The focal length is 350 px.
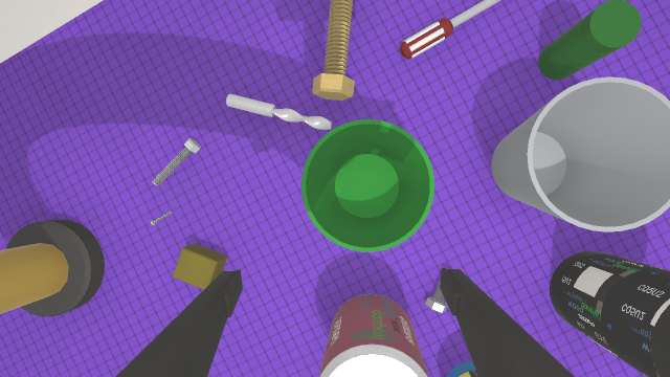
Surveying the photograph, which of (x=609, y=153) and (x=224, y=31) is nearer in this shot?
(x=609, y=153)

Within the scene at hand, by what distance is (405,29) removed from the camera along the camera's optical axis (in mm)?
316

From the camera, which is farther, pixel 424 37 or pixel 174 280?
pixel 174 280

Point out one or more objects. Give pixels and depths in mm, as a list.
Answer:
- can (372, 341): 218 mm
- cup (367, 185): 316 mm
- bolt (437, 301): 303 mm
- block (199, 265): 308 mm

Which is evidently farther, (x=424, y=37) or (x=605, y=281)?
(x=424, y=37)

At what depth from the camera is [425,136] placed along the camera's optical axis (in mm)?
315

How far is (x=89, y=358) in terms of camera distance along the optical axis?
344 mm

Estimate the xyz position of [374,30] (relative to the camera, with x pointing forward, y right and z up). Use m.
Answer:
(0.319, 0.036, 0.143)

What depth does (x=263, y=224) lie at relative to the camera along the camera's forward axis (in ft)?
1.08

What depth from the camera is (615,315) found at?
0.23 meters

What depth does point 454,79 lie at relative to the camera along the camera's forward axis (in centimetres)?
31.2

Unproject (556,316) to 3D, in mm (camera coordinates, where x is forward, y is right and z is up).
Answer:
(306, 192, -111)

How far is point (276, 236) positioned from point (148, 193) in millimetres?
132

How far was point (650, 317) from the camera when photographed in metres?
0.20

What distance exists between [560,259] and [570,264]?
1.2 centimetres

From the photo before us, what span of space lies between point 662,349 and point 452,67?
0.24 meters

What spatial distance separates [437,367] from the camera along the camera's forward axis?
0.32 metres

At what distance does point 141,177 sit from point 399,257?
0.837 feet
